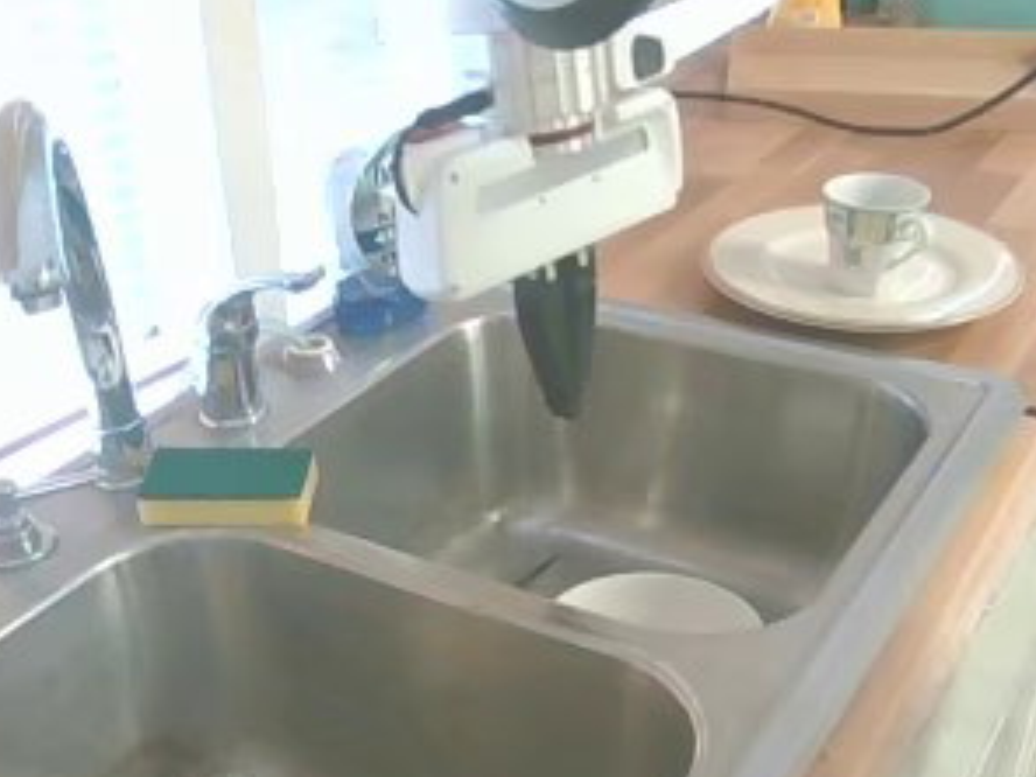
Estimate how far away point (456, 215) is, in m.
0.70
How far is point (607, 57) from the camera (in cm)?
71.5
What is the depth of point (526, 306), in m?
0.79
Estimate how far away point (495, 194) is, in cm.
72.0
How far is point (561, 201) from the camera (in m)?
0.75
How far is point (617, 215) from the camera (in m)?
0.79
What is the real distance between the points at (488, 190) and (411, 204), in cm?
4.2
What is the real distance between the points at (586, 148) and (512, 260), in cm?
8.1
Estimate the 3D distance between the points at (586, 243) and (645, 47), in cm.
10.8
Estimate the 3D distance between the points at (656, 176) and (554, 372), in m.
0.13
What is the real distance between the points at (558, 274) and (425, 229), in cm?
10.2
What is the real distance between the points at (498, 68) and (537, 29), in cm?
9.8
